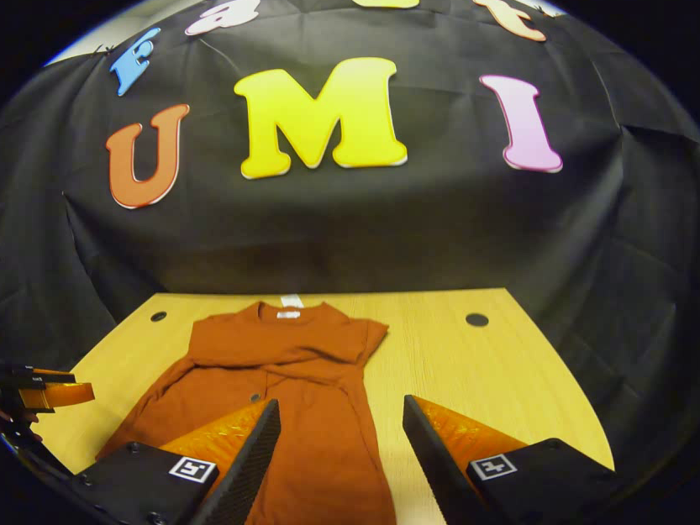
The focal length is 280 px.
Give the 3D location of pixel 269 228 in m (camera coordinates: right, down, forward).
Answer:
(-0.185, -0.090, 0.599)

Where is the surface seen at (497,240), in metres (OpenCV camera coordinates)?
(0.370, -0.069, 0.605)

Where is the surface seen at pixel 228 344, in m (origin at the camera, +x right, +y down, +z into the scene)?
(-0.244, 0.183, 0.473)

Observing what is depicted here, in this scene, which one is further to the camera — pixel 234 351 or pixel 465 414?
pixel 234 351

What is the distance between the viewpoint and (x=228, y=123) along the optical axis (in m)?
0.494

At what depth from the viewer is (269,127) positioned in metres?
0.497

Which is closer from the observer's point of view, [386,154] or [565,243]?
[386,154]

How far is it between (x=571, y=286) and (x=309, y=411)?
838 millimetres

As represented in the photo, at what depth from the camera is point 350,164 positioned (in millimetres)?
527

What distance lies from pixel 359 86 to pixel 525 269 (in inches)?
26.23

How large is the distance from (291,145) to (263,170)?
8.6cm

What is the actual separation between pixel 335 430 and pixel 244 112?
2.334 ft

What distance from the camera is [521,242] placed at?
0.599 m

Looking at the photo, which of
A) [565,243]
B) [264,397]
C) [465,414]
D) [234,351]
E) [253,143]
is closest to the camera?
[465,414]

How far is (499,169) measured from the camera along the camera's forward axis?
512 mm

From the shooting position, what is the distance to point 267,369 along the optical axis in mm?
428

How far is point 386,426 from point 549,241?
25.78 inches

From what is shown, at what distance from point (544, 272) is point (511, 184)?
31.7 centimetres

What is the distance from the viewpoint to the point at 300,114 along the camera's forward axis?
48.6cm

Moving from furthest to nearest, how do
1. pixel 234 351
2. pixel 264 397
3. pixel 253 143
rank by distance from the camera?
pixel 253 143 > pixel 234 351 > pixel 264 397

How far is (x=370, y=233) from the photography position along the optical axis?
1.978 ft

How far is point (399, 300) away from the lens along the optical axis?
0.682 metres

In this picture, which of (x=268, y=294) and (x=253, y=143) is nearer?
(x=253, y=143)
